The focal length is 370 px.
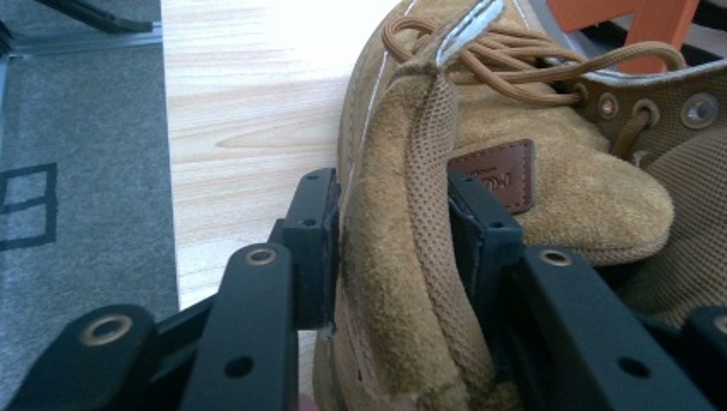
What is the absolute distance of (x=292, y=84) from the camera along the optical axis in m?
0.245

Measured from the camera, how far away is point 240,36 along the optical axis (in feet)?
0.848

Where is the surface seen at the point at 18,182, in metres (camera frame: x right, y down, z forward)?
(-0.768, -0.052, 0.822)

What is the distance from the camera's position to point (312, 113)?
23.8 centimetres

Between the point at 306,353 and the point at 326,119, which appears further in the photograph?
the point at 326,119

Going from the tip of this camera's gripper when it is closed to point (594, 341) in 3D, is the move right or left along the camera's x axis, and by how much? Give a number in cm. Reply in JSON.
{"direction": "right", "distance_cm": 2.9}

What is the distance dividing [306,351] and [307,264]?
10.7 centimetres

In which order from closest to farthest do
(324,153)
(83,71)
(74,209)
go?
(324,153) → (74,209) → (83,71)

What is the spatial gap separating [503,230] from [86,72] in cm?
119.5

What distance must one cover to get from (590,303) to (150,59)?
3.873 ft

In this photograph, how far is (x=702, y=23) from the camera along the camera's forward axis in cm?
29.8

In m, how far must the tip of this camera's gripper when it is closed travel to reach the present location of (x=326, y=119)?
0.142

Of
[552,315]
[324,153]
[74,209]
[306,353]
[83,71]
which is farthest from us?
[83,71]

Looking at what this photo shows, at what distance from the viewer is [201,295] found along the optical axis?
187mm

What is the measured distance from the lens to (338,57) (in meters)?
0.259

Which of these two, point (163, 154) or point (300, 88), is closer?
point (300, 88)

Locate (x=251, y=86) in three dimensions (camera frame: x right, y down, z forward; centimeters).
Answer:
(-7.3, -7.8, 24.1)

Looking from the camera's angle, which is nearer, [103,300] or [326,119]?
[326,119]

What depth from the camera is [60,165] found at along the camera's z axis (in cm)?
84.9

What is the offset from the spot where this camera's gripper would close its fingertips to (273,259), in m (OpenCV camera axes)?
(-0.023, 0.015, -0.033)

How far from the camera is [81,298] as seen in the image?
74.6 centimetres

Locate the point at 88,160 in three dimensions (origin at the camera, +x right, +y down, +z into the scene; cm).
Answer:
(-64.2, -10.6, 86.1)

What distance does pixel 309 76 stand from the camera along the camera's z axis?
25.0cm

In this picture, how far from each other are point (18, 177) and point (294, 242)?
3.492ft

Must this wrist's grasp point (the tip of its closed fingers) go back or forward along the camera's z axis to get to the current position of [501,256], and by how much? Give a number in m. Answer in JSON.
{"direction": "back", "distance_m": 0.029}

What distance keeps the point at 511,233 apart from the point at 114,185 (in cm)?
97.5

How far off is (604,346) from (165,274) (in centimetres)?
86.7
